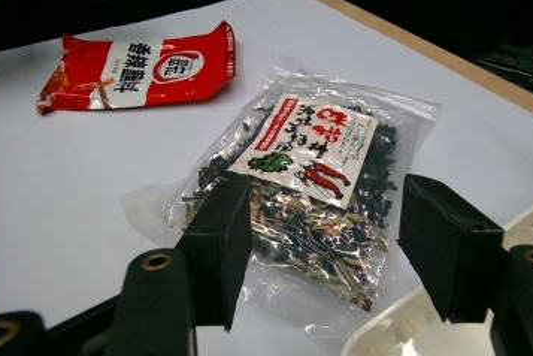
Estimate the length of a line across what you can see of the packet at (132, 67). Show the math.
Real span ~ 20.5 cm
Opposite edges: (51, 75), (234, 59)
Span in pixels = sqrt((234 - 51)**2 + (75 - 59)**2) = 184 px
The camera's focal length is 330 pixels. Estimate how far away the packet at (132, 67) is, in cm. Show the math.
Depth = focal length * real span / span in pixels = 330 * 20.5 / 184 = 36.8 cm
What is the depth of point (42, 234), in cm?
24.9
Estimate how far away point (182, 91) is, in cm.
36.0
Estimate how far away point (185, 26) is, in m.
0.49
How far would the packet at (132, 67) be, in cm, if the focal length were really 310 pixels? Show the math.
Depth = focal length * real span / span in pixels = 310 * 20.5 / 184 = 34.5 cm
